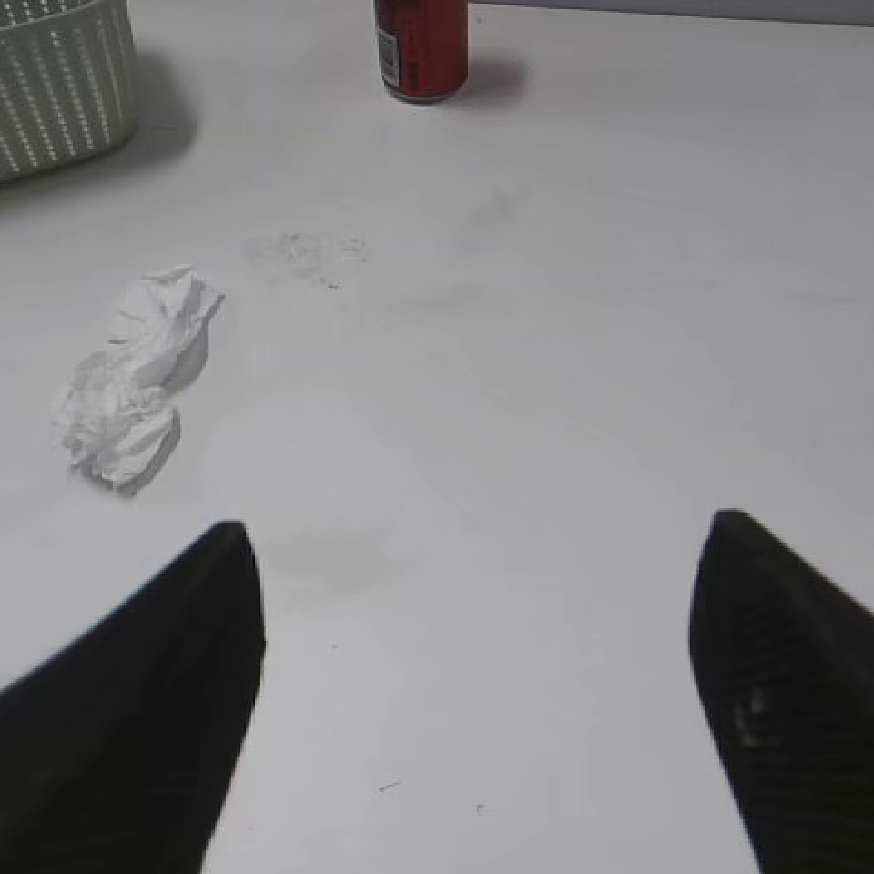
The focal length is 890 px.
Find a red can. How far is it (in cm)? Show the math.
Location: (419, 44)
Edges: (379, 51), (467, 51)
Size in pixels = 467 − 379 = 88 px
Actual size ≈ 5.3 cm
Depth = focal length × actual size ÷ size in pixels = 890 × 5.3 ÷ 88 = 53.6 cm
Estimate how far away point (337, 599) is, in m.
0.347
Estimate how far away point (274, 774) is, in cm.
30.6
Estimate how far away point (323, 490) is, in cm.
37.9
